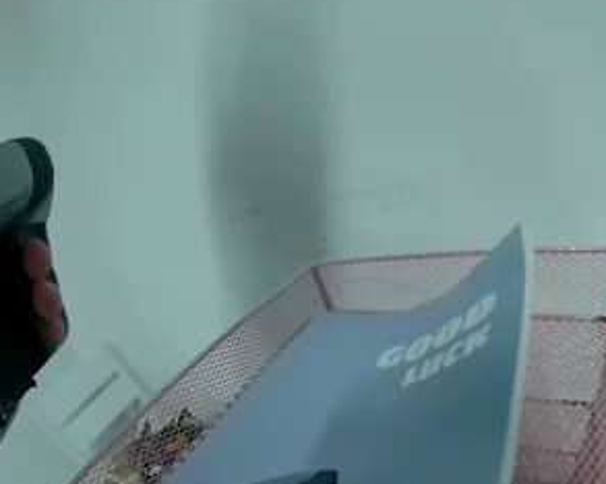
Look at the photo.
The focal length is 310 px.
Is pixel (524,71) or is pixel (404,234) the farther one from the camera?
pixel (404,234)
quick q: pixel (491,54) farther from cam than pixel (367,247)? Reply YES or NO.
NO
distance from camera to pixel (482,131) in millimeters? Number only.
333
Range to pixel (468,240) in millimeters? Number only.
368
